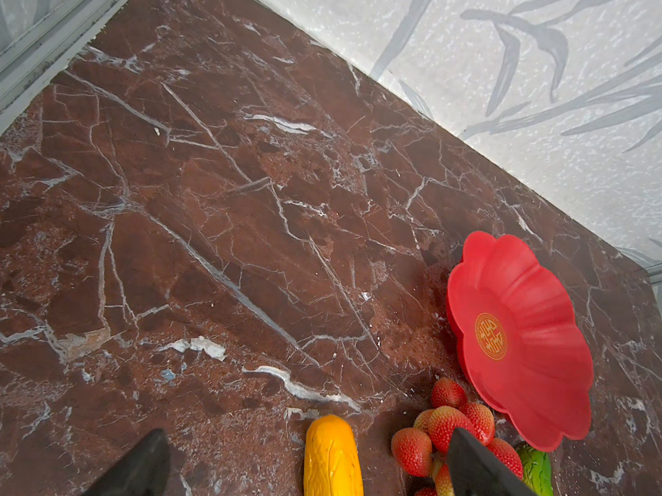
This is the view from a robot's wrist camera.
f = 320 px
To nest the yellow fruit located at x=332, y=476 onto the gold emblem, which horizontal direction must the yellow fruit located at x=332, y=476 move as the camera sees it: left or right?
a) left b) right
b) right
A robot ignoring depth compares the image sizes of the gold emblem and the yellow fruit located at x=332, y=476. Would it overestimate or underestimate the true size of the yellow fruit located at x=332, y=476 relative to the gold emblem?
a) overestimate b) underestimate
a) overestimate
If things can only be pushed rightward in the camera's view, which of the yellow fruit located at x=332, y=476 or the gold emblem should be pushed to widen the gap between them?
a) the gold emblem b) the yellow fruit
a) the gold emblem
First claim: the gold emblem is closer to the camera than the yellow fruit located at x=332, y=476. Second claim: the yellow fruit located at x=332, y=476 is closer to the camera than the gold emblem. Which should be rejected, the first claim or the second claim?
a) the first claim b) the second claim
a) the first claim
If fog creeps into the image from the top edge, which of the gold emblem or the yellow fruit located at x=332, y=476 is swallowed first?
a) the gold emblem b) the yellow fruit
a) the gold emblem
